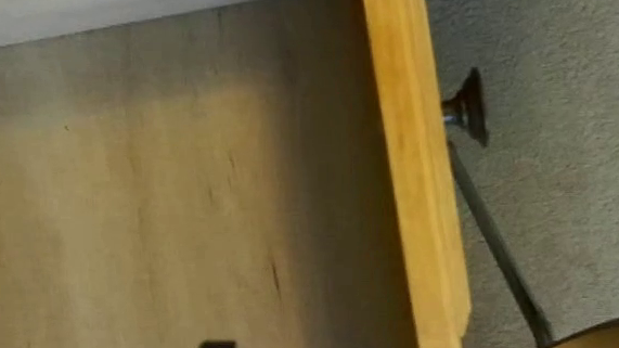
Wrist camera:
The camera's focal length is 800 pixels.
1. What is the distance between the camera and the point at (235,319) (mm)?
373
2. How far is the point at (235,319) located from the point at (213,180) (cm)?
6.6
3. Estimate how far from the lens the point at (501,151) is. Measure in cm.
93.4
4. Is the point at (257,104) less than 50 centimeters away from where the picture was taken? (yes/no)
Yes.
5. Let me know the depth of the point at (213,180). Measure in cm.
37.3
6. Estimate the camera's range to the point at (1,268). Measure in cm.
38.5
